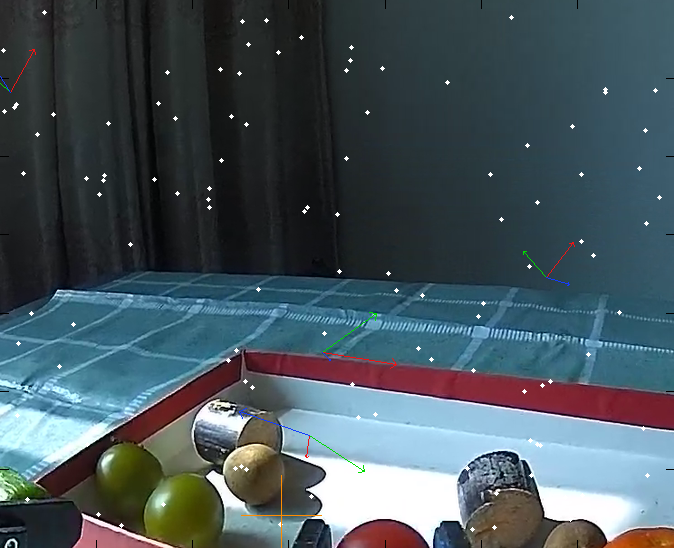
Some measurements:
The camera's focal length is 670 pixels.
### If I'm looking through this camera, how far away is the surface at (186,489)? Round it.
10 inches.

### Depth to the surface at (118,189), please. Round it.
41 inches.

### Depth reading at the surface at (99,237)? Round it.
40 inches.

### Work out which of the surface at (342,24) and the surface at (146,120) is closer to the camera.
The surface at (146,120).

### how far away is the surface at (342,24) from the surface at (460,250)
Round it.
21 inches.

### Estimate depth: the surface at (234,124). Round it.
52 inches.

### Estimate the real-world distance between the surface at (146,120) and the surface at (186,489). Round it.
38 inches.

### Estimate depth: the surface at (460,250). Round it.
52 inches.

